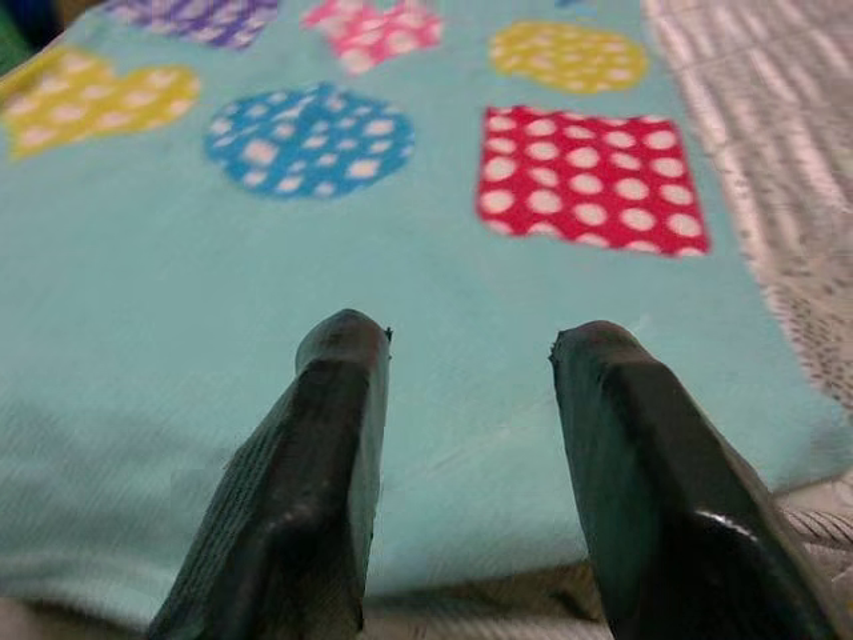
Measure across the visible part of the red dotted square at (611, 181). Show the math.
Physical size ≈ 13.6 cm
Endpoints: (481, 169), (695, 189)
Apparent size = √((695 - 481)² + (189 - 169)²) = 215 px
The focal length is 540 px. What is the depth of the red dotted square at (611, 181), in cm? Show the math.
Depth = focal length × physical size / apparent size = 540 × 13.6 / 215 = 34.2 cm
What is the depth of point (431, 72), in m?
0.422
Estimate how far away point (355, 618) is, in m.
0.070
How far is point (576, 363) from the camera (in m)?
0.091
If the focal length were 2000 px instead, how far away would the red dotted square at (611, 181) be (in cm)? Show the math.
Depth = focal length × physical size / apparent size = 2000 × 13.6 / 215 = 126.5 cm
